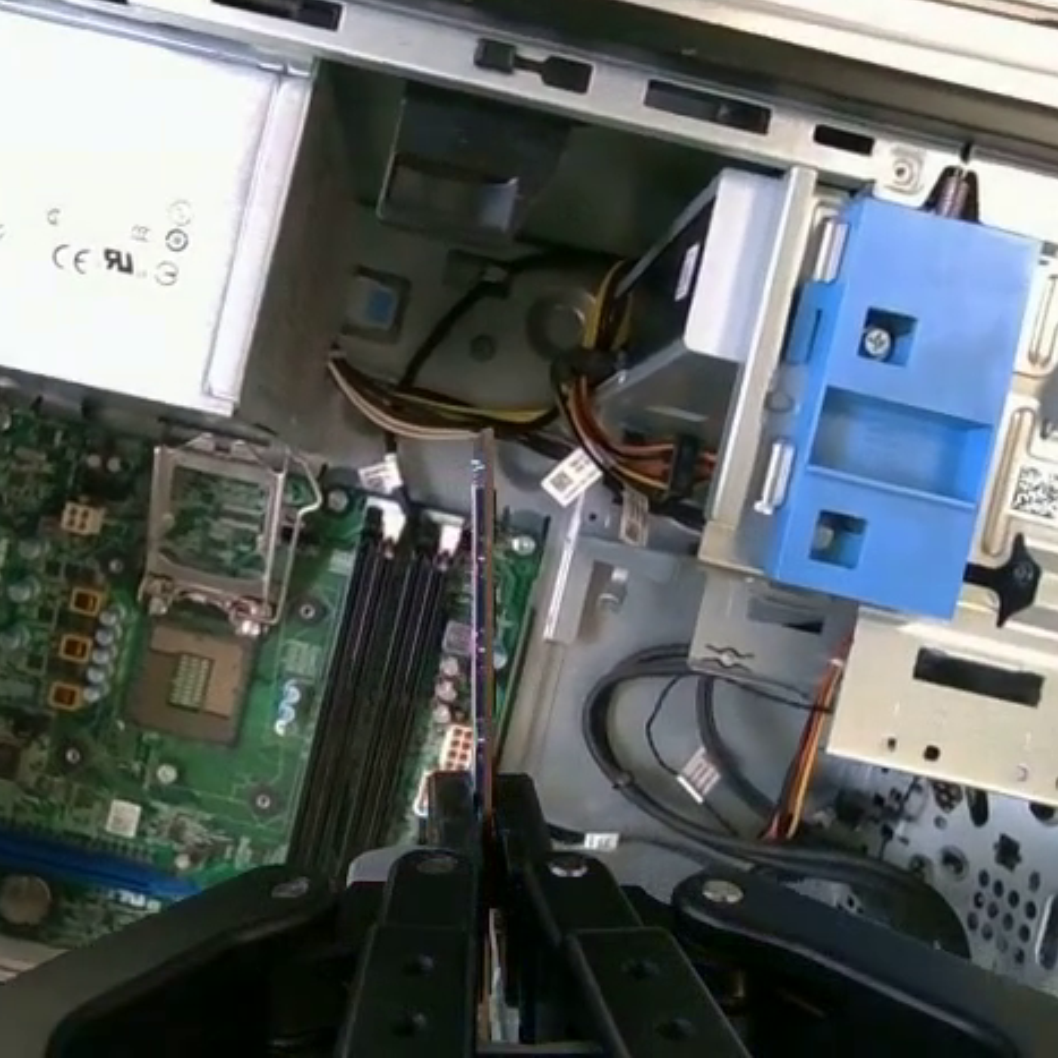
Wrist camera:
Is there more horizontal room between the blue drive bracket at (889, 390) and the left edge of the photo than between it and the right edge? yes
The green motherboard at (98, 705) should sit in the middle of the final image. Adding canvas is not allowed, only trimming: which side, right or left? right
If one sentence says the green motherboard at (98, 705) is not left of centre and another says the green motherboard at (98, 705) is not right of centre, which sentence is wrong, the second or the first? the first
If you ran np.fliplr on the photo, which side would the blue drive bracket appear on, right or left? left
